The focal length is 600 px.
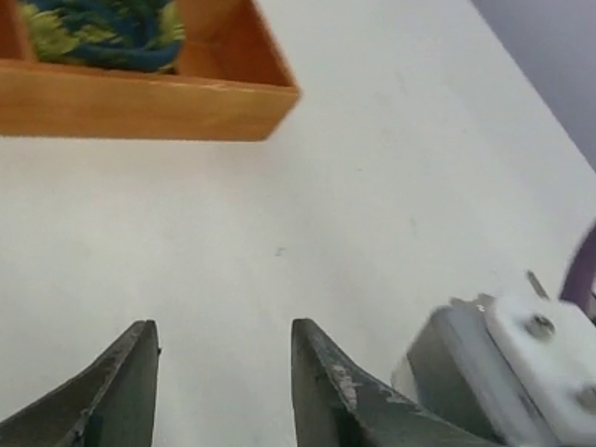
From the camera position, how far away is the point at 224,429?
28.1 centimetres

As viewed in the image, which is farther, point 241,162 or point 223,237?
point 241,162

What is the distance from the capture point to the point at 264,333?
32.6cm

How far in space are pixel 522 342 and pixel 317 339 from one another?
40 millimetres

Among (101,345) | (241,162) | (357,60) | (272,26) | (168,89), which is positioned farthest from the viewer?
(357,60)

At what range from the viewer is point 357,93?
20.56 inches

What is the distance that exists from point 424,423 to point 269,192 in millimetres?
313

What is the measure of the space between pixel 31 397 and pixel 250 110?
217mm

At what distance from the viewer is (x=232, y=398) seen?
0.961ft

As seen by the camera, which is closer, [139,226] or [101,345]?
[101,345]

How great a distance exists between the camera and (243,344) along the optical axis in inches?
12.39

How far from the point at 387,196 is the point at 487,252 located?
0.332 ft

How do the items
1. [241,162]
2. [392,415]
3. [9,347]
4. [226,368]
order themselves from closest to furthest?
[392,415] < [9,347] < [226,368] < [241,162]

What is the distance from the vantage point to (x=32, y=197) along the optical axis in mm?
291

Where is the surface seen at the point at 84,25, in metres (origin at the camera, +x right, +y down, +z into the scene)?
(-0.118, -0.110, 0.323)

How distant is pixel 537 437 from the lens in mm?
104

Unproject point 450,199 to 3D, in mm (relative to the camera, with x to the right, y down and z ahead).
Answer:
(125, -20, 512)

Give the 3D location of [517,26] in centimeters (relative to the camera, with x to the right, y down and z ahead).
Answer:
(28.6, -25.8, 82.9)

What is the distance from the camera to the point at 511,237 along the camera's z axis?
53.4 centimetres

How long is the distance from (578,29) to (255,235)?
0.603 m

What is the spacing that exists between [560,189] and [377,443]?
2.050 feet

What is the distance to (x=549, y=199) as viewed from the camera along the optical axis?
616mm
